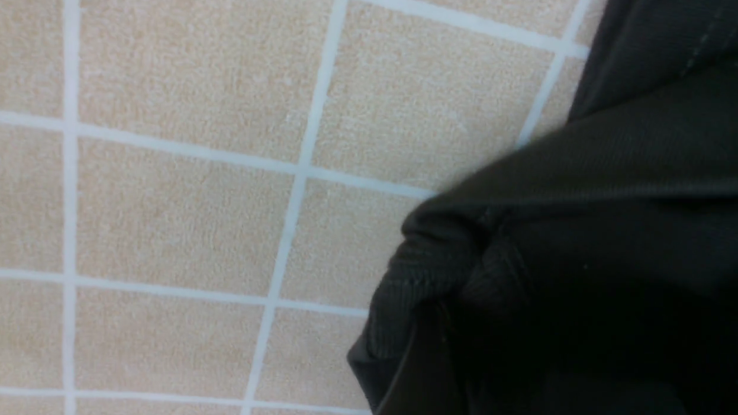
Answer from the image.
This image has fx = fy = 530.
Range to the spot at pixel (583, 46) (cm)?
11.5 cm, roughly.
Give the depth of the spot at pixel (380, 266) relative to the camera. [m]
Depth: 0.137 m.
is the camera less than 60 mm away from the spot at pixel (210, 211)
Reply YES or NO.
NO
